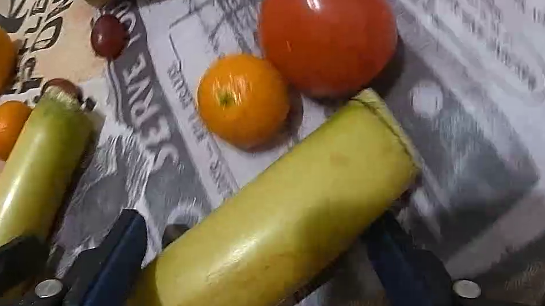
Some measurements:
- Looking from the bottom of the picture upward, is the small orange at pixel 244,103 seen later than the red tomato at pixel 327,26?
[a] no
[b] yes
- a
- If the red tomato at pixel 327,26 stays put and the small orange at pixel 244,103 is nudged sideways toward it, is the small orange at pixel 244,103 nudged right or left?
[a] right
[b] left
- a
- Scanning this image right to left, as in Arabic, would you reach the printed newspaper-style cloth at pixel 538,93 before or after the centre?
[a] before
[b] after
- a
